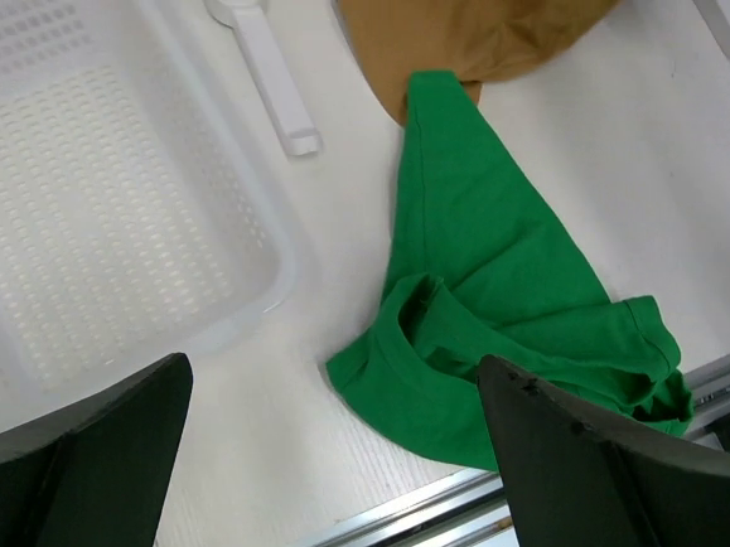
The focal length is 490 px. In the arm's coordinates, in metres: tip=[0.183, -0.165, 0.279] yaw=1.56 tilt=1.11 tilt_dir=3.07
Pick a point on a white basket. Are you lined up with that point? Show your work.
White basket: at (114, 233)
Going straight down, the gripper lands at: (301, 406)
Offset right in the image ≈ -0.166 m
Offset up in the image ≈ 0.142 m
Image right, in the arm's axes = (cos(yaw), sin(yaw)) = (cos(1.56), sin(1.56)) = (0.011, 1.000)
Image up, in the arm's axes = (-sin(yaw), cos(yaw)) = (-1.000, 0.011)
Move = offset right × image right + offset up × image up = -0.166 × (0.011, 1.000) + 0.142 × (-1.000, 0.011) = (-0.144, -0.164) m
Target = tip + move = (0.183, -0.165) + (-0.144, -0.164) = (0.039, -0.329) m
Distance to move = √((-0.144)² + (-0.164)²) = 0.218 m
Lined up (within 0.02 m)? 0.218 ≥ 0.02, so no
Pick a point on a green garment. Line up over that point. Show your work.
Green garment: at (487, 277)
Going straight down, the gripper lands at: (301, 406)
Offset right in the image ≈ 0.155 m
Offset up in the image ≈ 0.109 m
Image right, in the arm's axes = (cos(yaw), sin(yaw)) = (cos(1.56), sin(1.56)) = (0.011, 1.000)
Image up, in the arm's axes = (-sin(yaw), cos(yaw)) = (-1.000, 0.011)
Move = offset right × image right + offset up × image up = 0.155 × (0.011, 1.000) + 0.109 × (-1.000, 0.011) = (-0.107, 0.156) m
Target = tip + move = (0.183, -0.165) + (-0.107, 0.156) = (0.076, -0.009) m
Distance to move = √((-0.107)² + 0.156²) = 0.189 m
Lined up before moving (within 0.02 m)? 0.189 ≥ 0.02, so no
